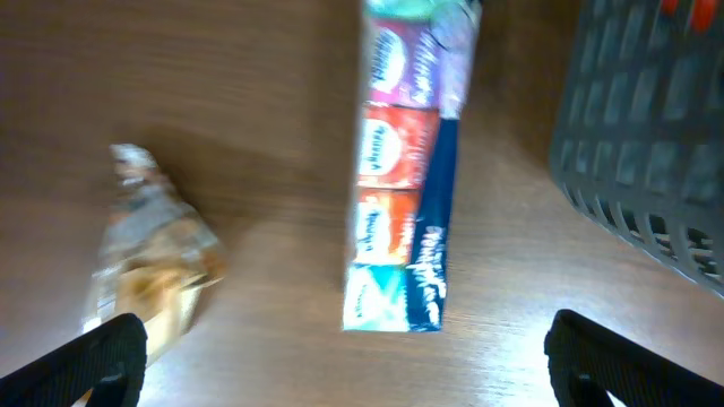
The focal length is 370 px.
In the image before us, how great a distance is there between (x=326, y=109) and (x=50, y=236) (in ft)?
0.873

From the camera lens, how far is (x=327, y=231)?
315 millimetres

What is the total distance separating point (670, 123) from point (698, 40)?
3.3 cm

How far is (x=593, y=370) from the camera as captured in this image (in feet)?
0.256

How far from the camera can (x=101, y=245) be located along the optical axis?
0.318 metres

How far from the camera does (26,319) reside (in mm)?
331

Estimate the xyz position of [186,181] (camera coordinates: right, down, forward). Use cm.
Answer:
(-14.8, -1.9, 30.8)

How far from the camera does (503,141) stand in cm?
30.1

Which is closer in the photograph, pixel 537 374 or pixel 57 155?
pixel 57 155

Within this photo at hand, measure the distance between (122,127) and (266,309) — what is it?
0.640 ft

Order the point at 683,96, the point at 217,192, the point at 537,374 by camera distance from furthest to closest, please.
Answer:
the point at 537,374, the point at 217,192, the point at 683,96

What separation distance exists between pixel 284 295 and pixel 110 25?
26.0 cm

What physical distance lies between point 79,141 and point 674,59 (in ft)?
1.306

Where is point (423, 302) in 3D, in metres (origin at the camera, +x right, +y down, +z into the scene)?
(0.044, 0.071, 0.264)

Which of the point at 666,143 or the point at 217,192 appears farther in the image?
the point at 217,192

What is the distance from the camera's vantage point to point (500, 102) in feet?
0.967

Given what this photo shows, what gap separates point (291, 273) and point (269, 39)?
0.636 feet

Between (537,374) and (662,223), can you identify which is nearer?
(662,223)

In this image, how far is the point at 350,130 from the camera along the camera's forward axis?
0.300m

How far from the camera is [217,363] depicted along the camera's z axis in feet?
1.112

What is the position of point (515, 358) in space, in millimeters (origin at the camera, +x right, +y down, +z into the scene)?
(141, 142, 336)

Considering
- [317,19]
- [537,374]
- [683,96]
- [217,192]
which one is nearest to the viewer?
[683,96]

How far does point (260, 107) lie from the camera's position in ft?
0.975
